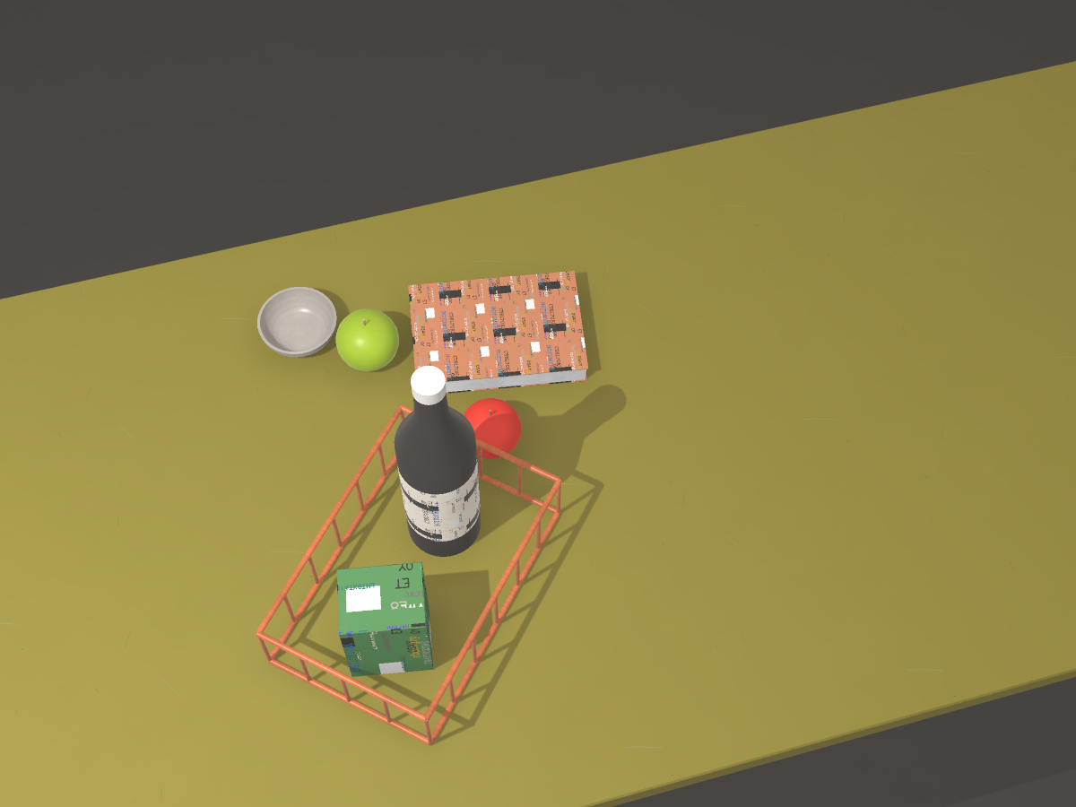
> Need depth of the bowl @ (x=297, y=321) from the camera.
1.71 meters
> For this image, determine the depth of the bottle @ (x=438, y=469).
1.41 meters
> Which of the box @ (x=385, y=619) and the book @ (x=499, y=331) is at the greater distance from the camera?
the book
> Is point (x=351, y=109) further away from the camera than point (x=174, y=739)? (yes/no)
yes
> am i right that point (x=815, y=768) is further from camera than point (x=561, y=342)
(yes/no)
yes
